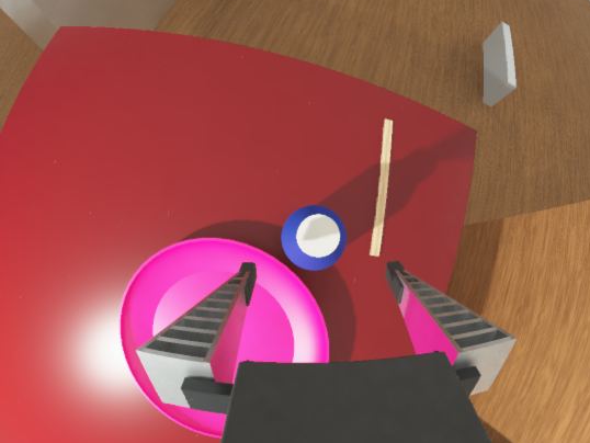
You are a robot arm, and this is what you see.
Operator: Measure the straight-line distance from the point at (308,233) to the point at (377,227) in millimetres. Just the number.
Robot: 136
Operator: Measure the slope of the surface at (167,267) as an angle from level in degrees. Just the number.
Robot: 33
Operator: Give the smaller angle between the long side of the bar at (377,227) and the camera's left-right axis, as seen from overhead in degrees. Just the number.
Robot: 80
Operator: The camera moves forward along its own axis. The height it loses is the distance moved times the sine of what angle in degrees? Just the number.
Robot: 84
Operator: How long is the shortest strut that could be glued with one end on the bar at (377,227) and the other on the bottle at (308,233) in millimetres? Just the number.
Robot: 44
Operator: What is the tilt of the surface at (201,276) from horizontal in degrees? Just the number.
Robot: 2
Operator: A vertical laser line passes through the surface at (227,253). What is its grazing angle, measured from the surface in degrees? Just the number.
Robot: 56
